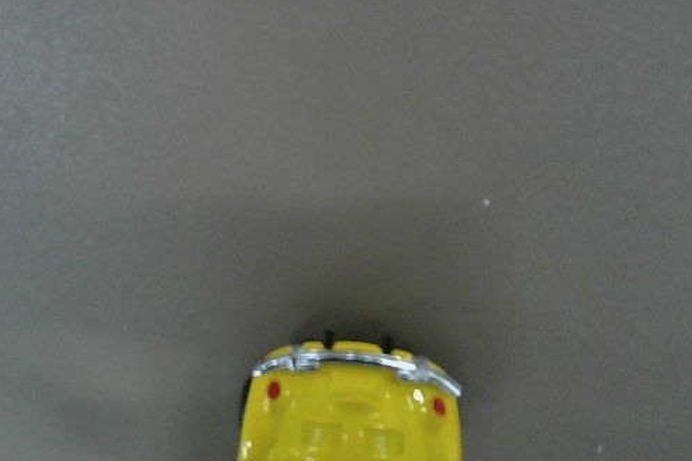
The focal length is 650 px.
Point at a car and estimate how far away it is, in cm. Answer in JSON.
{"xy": [349, 456], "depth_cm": 12.8}
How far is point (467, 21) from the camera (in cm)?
11.1
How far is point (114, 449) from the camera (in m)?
0.181
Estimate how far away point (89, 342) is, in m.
0.163
